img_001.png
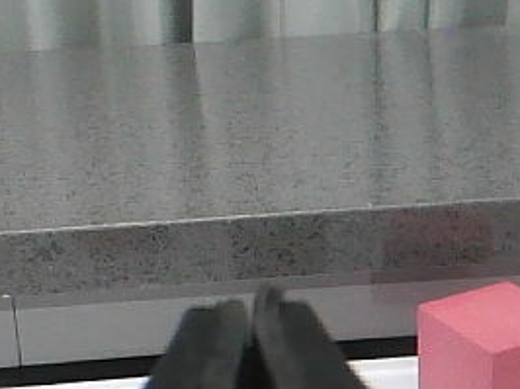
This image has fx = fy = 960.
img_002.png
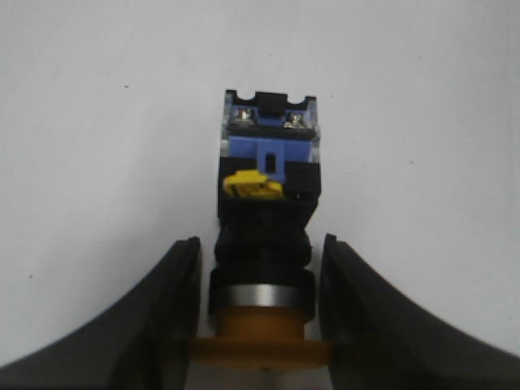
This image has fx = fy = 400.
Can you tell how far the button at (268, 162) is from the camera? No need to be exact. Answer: Around 120mm.
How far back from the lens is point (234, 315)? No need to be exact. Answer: Around 105mm.
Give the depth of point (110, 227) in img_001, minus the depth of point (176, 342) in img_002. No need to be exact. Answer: 442mm.
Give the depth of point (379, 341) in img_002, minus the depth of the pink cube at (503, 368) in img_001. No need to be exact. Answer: -392mm.
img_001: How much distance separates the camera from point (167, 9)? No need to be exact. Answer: Around 1134mm.
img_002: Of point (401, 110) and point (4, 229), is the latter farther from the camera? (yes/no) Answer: No.
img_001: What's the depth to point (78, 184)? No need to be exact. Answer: Around 613mm.
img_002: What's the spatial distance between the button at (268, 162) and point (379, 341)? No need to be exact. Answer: Around 61mm.
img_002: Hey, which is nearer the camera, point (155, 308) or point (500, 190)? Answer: Point (155, 308).
